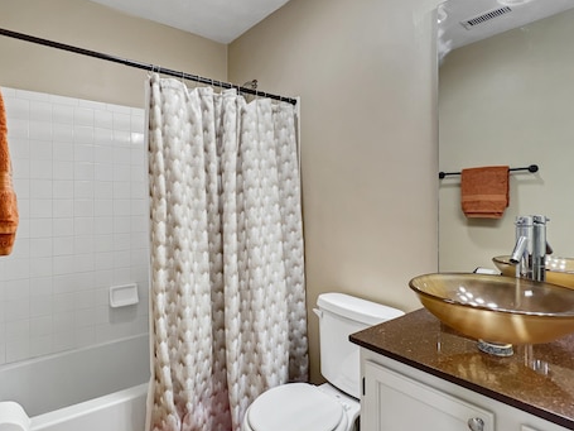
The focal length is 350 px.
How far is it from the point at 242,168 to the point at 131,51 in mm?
1237

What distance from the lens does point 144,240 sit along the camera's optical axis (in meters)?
2.44

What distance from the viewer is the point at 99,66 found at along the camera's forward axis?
2.15 metres

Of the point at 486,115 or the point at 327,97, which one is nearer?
the point at 486,115

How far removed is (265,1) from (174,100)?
1.06m

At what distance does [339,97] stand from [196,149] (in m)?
0.83

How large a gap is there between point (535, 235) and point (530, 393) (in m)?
0.53

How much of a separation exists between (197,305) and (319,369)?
2.92 feet

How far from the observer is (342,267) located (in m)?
1.94

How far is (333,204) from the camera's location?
6.48 feet

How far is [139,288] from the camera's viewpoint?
7.79ft

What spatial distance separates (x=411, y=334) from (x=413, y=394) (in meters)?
0.20

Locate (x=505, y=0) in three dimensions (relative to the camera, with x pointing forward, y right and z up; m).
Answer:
(1.31, 0.80, 0.79)

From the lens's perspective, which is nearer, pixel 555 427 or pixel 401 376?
pixel 555 427

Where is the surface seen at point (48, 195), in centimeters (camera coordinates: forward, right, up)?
(201, -145, 13)

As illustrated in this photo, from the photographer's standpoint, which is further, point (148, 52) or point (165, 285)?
point (148, 52)

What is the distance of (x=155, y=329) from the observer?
1.59 meters

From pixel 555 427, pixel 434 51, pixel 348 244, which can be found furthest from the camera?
pixel 348 244

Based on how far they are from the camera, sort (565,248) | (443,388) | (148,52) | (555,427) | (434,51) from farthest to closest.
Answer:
(148,52)
(434,51)
(565,248)
(443,388)
(555,427)

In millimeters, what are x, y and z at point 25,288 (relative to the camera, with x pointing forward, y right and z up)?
(1958, -1541, -428)

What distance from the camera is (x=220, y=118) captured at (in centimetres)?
181

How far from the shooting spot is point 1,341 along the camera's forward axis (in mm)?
1892

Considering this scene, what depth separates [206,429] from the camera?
5.84 feet
